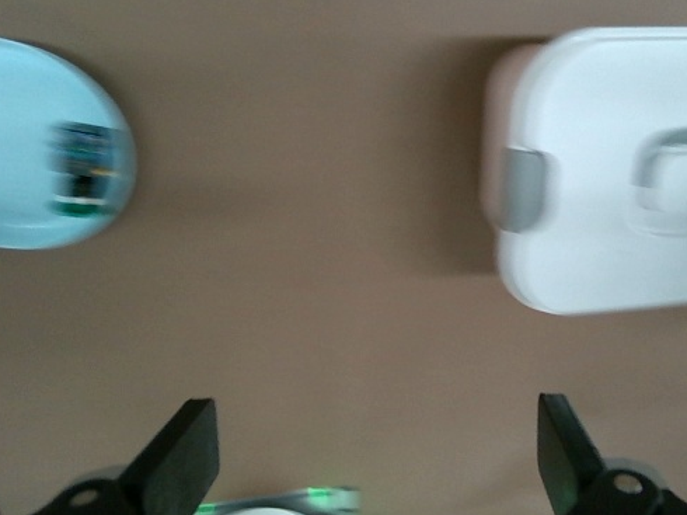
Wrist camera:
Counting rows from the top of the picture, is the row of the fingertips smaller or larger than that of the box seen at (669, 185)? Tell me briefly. The row number is larger for the fingertips.
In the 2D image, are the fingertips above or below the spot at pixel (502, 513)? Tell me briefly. The fingertips appear above the spot at pixel (502, 513) in the 2D image.
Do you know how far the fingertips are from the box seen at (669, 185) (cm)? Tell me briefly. Roughly 35.9 centimetres.
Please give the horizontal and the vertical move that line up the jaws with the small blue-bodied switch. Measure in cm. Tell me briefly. Slide 27.5 centimetres to the left and 6.6 centimetres up.
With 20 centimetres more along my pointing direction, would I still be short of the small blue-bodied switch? Yes.
